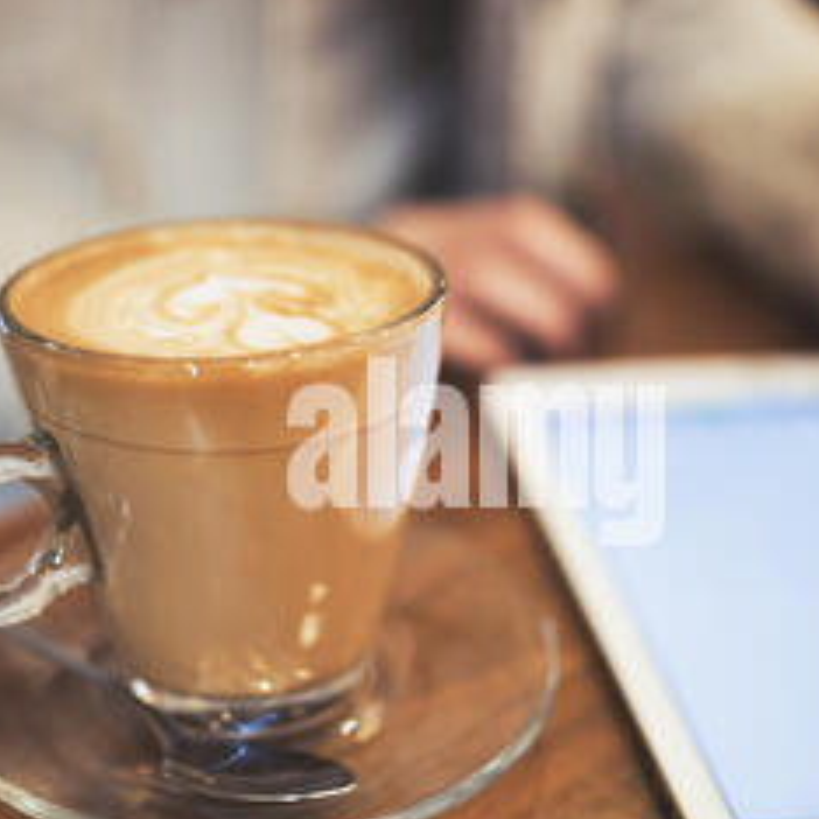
The vector from the glass coffee cup at pixel <208, 453> to the glass saucer at pixel <383, 733> has a length of 0.075 meters.
From the lens, the glass saucer is about 0.418 meters away.
Ranking the point at <799, 540> and the glass coffee cup by depth, the farther comes out as the point at <799, 540>.
The segment joining the point at <456, 519> and the coffee foam at pixel <218, 288> has a length of 0.106 meters.
Going straight from the point at <306, 449> to the point at <512, 558> covers 0.104 meters.
